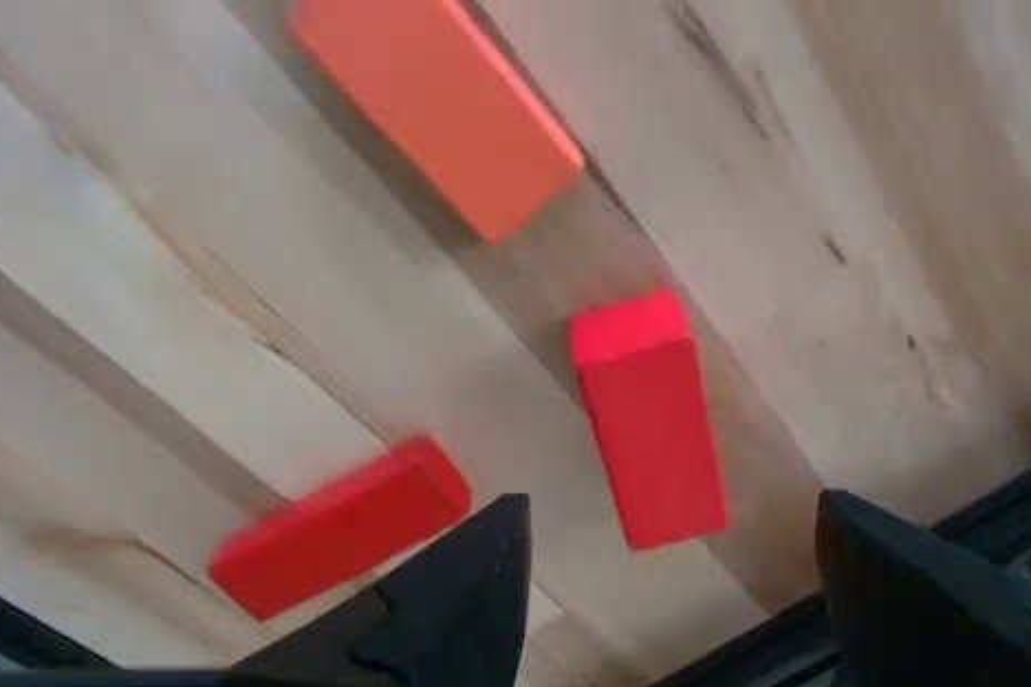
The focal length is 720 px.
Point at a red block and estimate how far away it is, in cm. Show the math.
Position in the image: (648, 423)
Edges: (620, 303), (688, 540)
Size in the image = √((688 − 620)² + (540 − 303)²) = 247 px
Real size ≈ 6.7 cm
Distance = focal length × real size / size in the image = 720 × 6.7 / 247 = 19.5 cm
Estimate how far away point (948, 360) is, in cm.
21.5
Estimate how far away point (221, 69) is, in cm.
15.9
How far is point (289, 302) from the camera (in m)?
0.187
